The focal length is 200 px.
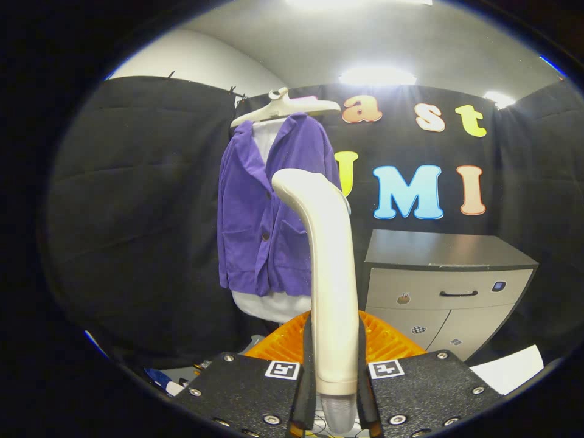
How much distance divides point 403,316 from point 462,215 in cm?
72.6

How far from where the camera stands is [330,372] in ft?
0.225

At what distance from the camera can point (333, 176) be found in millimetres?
511

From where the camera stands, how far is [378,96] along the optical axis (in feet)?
2.956

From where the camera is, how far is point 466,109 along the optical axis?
671 mm

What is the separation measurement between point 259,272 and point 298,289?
11.8 centimetres

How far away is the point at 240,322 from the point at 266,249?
103.0 cm

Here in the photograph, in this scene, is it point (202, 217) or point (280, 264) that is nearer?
point (280, 264)

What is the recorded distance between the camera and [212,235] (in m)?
1.140

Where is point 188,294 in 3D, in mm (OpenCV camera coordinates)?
(-638, 486, 984)

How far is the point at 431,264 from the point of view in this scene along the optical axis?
1.210 feet

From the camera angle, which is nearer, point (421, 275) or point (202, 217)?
point (421, 275)

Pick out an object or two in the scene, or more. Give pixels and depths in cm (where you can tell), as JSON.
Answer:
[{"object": "garment steamer", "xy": [331, 267], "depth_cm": 11.6}, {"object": "grey cabinet", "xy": [446, 286], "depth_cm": 35.6}, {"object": "purple jacket", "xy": [264, 213], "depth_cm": 53.7}, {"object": "orange ribbed basket", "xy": [385, 340], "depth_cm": 7.6}, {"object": "white hanger", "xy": [285, 106]}, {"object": "white shirt", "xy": [270, 304], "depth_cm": 57.3}]

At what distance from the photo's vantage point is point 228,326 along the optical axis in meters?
1.115

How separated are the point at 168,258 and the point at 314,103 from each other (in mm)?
1067

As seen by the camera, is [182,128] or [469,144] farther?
[182,128]

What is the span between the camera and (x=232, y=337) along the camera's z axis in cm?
111.8

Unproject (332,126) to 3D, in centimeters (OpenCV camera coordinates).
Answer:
(20.2, -60.3, 100.5)
